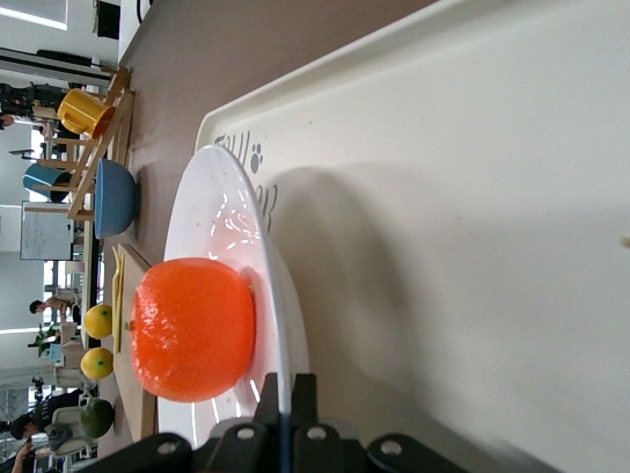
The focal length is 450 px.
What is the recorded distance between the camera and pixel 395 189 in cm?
16.5

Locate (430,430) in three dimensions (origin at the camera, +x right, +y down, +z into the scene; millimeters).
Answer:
(38, 64, 145)

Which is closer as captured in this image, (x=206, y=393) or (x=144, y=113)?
(x=206, y=393)

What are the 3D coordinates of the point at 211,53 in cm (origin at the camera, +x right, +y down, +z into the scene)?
(-8.9, -15.7, 38.7)

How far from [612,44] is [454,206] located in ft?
0.189

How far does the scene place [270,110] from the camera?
26.9 centimetres

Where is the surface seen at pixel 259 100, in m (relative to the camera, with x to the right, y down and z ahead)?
(-0.033, -0.082, 0.270)

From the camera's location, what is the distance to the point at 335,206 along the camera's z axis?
7.96 inches

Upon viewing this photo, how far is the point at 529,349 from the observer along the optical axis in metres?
0.115

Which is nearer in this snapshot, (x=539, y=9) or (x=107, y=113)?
(x=539, y=9)

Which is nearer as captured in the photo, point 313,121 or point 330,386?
point 330,386

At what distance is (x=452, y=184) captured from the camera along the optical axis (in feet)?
0.461

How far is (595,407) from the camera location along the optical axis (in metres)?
0.099

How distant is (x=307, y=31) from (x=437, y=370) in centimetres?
18.2

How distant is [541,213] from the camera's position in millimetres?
113

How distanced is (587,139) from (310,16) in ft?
0.560

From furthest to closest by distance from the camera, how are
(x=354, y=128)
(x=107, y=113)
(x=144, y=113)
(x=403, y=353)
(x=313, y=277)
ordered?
(x=107, y=113) > (x=144, y=113) > (x=313, y=277) > (x=354, y=128) > (x=403, y=353)

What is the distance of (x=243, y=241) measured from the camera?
229 millimetres

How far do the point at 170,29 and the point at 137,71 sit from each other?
0.270 metres

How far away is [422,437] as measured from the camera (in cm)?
14.9

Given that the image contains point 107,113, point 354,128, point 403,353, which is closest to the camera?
point 403,353

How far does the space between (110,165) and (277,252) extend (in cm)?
61.6

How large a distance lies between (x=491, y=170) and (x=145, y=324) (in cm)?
15.1
